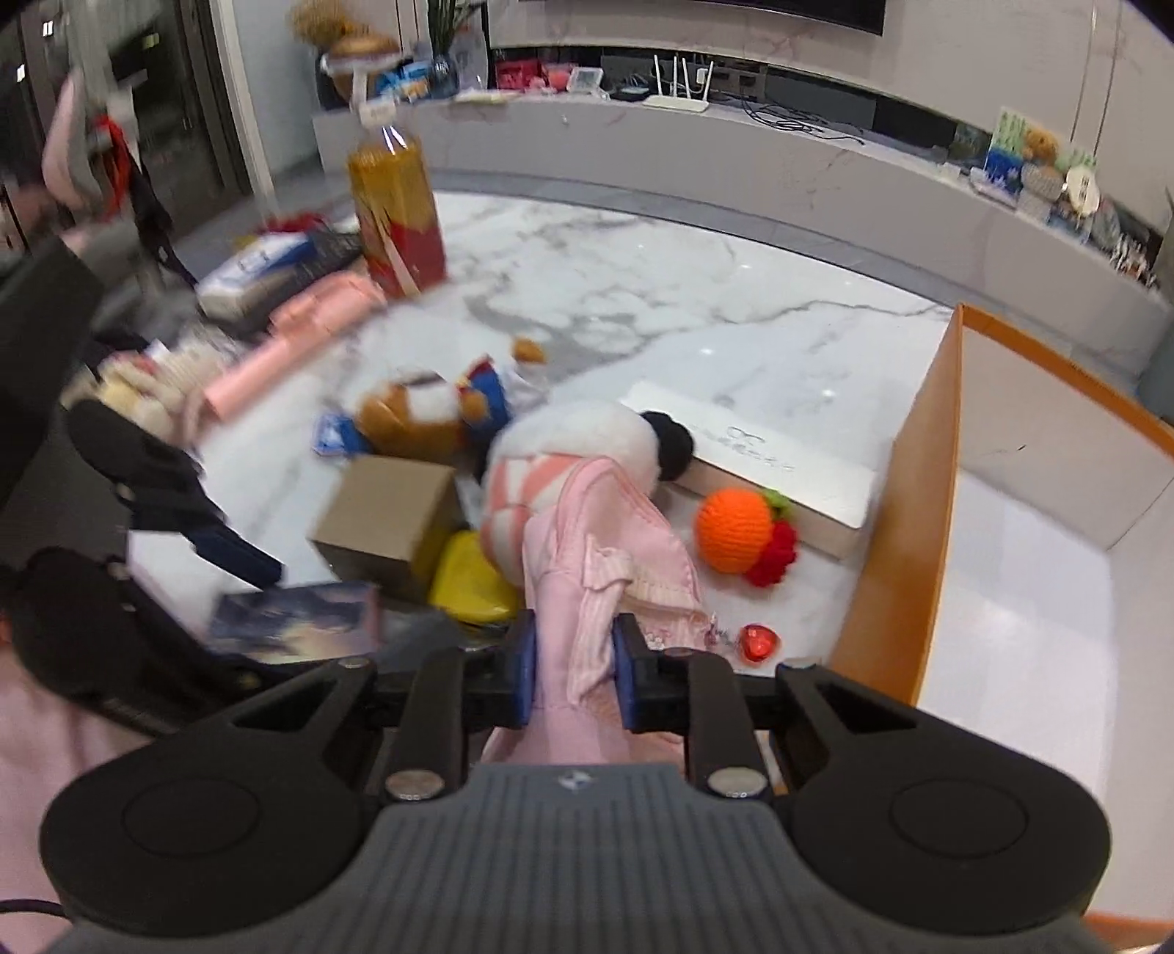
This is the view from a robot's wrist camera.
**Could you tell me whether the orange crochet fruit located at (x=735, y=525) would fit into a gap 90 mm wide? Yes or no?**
yes

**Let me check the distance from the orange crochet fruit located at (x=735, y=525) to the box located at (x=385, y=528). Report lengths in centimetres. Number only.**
16.2

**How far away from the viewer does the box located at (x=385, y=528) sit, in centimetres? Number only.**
24.3

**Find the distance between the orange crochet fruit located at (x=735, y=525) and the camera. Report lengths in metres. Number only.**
0.249

